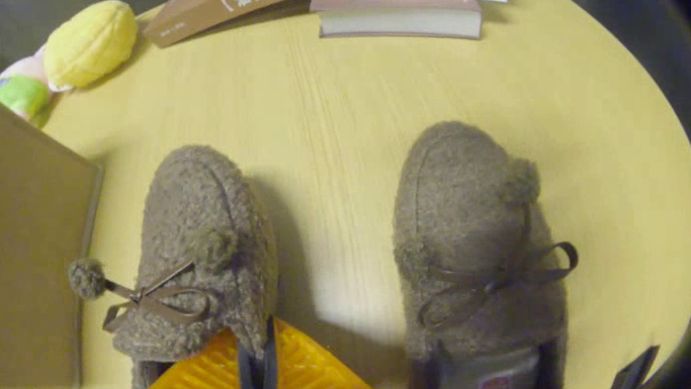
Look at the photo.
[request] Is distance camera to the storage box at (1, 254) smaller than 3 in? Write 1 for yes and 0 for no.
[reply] 0
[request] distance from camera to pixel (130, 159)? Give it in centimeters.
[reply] 27.4 cm
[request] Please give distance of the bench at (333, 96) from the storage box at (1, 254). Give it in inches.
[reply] 12.3 in
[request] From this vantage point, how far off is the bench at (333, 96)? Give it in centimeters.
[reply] 26.6 cm
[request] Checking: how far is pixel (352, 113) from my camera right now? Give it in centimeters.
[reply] 25.7 cm
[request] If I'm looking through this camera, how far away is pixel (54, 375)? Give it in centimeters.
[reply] 14.5 cm
